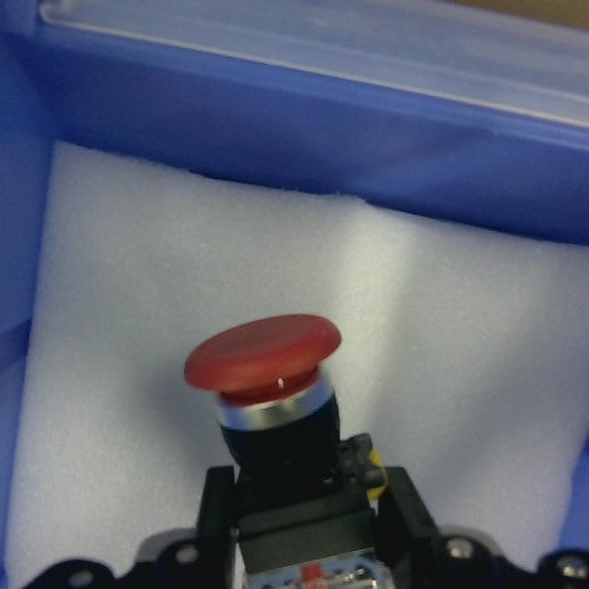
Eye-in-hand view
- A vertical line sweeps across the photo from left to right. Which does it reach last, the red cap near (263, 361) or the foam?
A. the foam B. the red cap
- A
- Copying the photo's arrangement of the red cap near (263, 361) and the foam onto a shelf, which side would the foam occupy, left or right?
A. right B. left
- A
